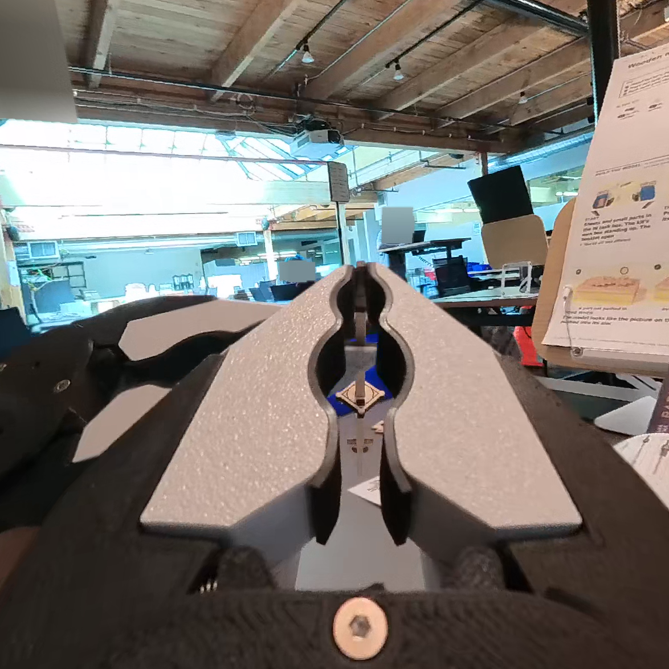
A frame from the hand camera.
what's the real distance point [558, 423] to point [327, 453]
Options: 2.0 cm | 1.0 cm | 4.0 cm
4.0 cm

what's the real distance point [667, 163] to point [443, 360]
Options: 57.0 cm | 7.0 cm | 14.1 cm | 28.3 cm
57.0 cm

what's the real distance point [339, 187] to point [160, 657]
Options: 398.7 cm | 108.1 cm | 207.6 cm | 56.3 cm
398.7 cm

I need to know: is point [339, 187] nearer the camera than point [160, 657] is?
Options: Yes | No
No

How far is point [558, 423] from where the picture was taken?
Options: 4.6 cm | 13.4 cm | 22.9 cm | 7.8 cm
7.8 cm

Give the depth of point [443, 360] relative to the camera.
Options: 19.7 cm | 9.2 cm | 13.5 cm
9.2 cm

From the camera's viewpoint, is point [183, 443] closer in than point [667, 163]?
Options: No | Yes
Yes

